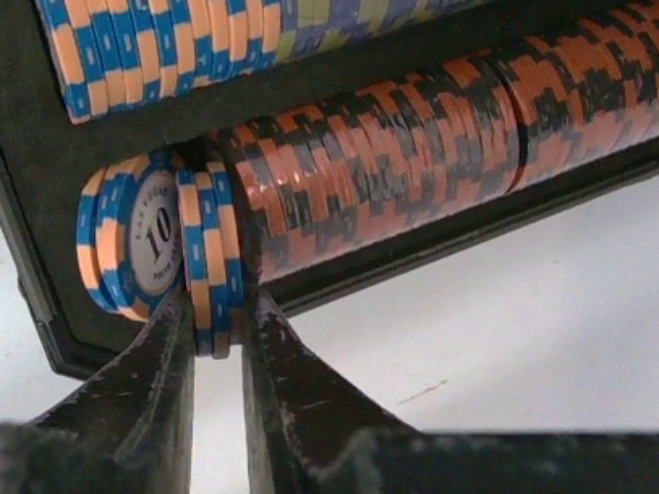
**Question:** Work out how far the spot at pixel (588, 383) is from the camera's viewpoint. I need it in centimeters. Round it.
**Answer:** 37 centimeters

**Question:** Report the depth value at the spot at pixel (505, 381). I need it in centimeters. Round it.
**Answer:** 33 centimeters

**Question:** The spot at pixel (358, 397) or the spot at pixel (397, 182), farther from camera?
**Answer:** the spot at pixel (397, 182)

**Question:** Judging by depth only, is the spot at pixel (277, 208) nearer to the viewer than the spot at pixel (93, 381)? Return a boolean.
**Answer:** false

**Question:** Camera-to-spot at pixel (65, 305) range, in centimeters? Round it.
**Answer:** 15 centimeters

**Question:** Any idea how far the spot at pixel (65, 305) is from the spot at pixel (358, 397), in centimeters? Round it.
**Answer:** 8 centimeters

